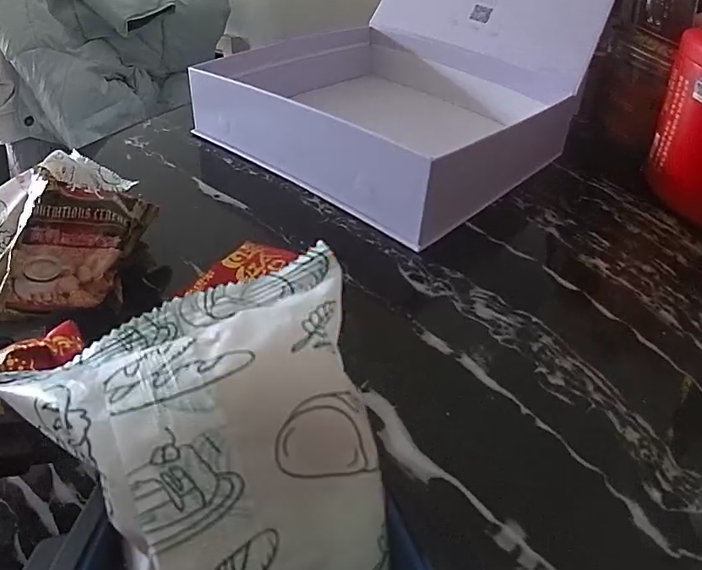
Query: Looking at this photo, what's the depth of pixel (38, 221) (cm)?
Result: 21.9 cm
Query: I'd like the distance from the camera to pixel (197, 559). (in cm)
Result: 7.8 cm
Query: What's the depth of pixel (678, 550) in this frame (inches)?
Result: 6.8 in
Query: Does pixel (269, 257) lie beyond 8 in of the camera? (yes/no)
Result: yes
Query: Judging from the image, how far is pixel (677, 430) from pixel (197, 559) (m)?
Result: 0.242 m
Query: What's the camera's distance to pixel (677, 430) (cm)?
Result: 22.0 cm
